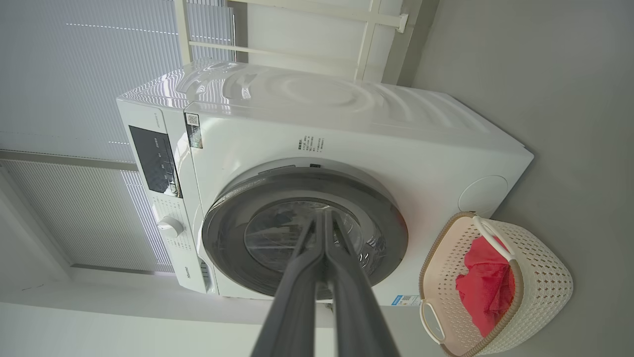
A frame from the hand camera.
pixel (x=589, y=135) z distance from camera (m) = 0.322
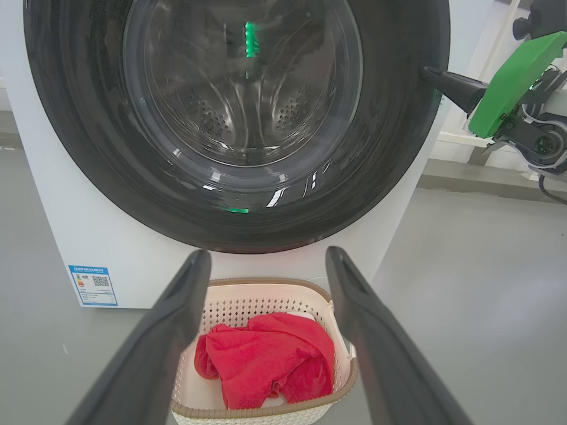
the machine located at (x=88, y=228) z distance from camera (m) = 0.473
